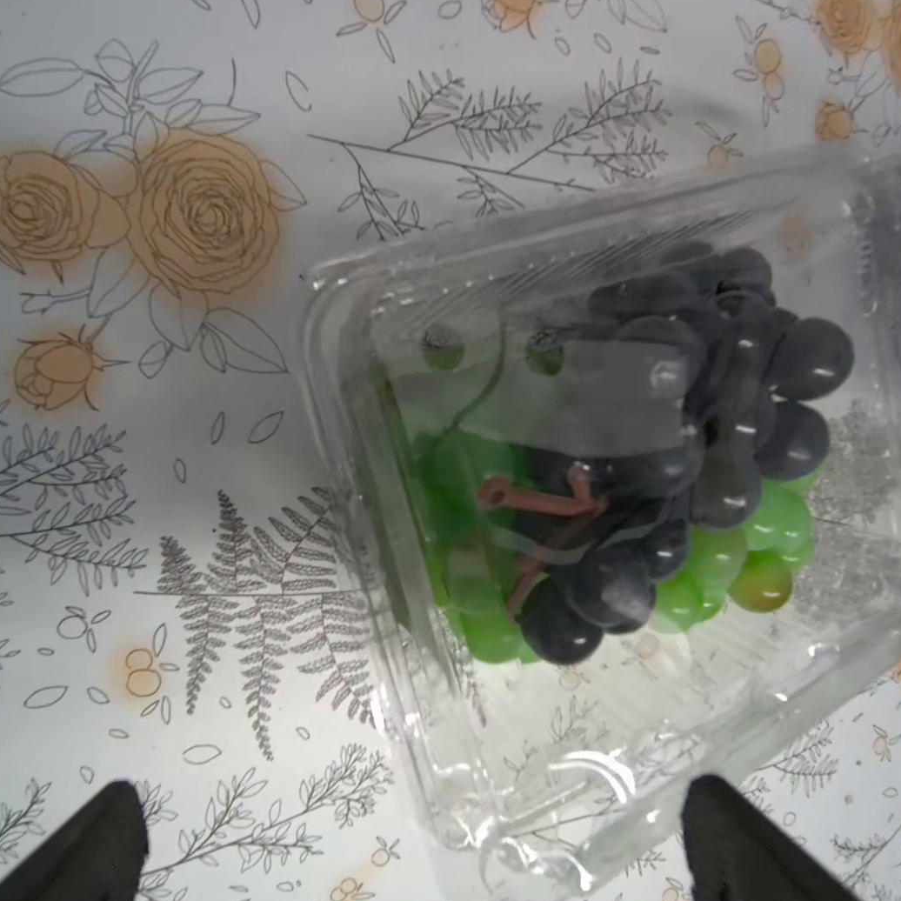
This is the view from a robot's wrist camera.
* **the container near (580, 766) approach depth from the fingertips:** 8.3 cm
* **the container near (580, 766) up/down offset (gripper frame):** 9.8 cm down
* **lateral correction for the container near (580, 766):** right
